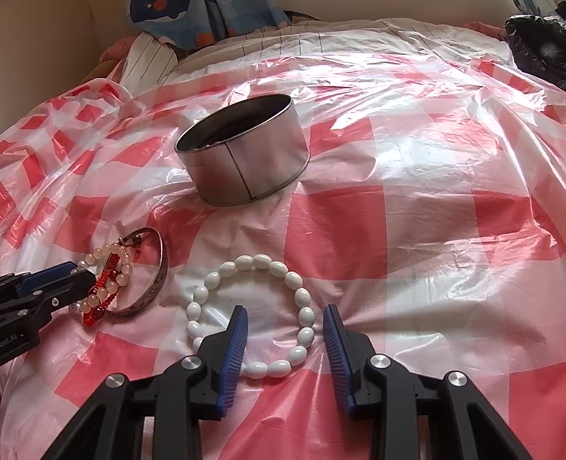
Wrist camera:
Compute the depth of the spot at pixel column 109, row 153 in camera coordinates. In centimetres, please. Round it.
Depth: 26cm.
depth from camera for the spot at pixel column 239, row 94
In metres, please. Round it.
Around 0.32m.
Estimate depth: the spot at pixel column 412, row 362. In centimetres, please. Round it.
Somewhere near 8cm.
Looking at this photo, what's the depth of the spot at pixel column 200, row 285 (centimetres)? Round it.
That's 13cm.
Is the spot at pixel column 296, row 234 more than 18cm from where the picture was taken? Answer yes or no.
no
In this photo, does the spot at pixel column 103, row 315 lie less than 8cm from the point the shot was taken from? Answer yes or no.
no
